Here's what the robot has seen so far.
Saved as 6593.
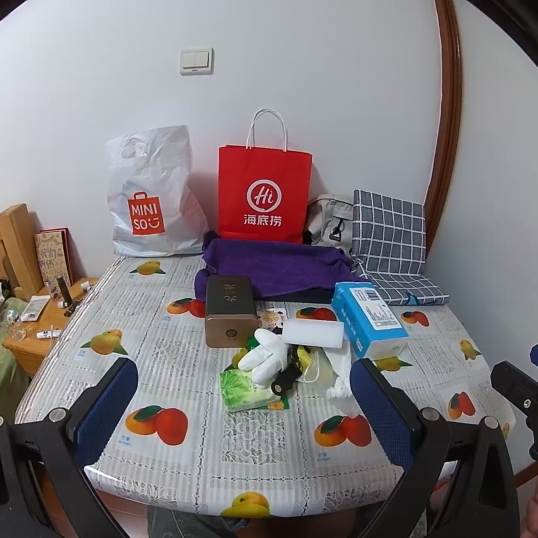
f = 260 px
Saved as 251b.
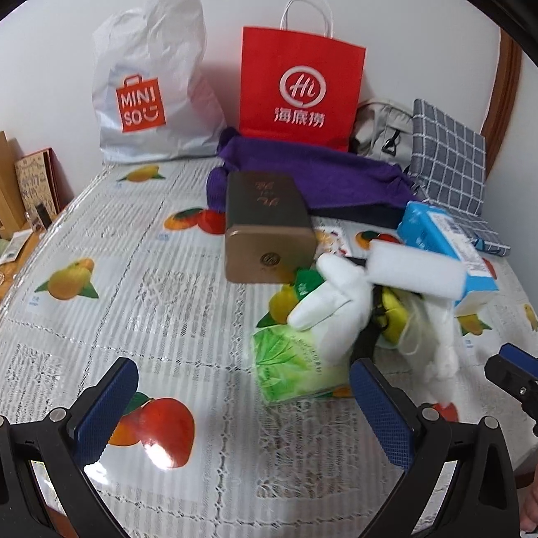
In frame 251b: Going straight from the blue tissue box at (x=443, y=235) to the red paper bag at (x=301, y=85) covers 0.352 m.
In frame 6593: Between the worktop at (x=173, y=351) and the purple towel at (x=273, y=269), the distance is 0.327 m.
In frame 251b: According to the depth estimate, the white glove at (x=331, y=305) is 0.174 m from the camera.
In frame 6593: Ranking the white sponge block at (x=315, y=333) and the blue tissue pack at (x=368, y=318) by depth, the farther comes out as the blue tissue pack.
